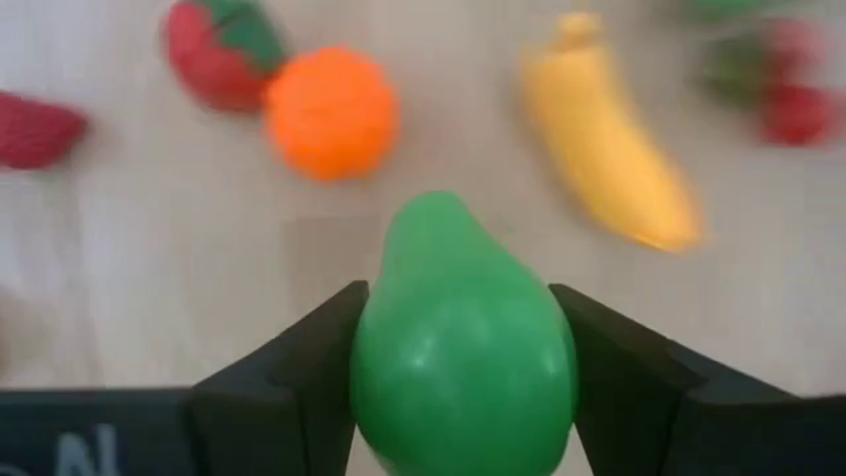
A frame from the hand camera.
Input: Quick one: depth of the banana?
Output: 16.5 cm
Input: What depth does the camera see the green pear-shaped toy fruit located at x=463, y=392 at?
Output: 7.3 cm
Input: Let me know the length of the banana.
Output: 8.6 cm
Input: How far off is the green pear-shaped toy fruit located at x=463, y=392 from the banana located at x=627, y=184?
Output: 12.5 cm
